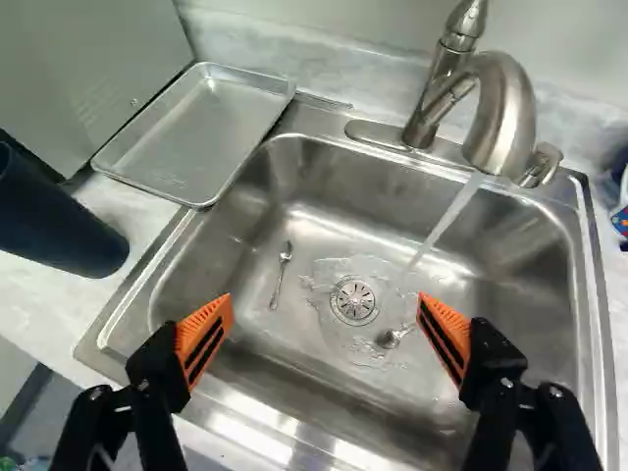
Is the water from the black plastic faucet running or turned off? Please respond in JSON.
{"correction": "The faucet is not black plastic; it has a brushed metal finish.", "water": "running"}
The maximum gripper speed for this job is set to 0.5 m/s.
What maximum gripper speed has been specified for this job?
0.5 m/s.
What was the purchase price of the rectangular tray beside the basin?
The purchase price of the tray cannot be determined from the photo.
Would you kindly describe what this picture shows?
A gripper with two orange fingers is positioned over a stainless steel sink containing two small spoons, with water flowing from the faucet and a metal tray resting to the left.
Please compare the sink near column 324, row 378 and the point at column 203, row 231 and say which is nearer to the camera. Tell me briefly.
Pretty sure it's the point at column 203, row 231.
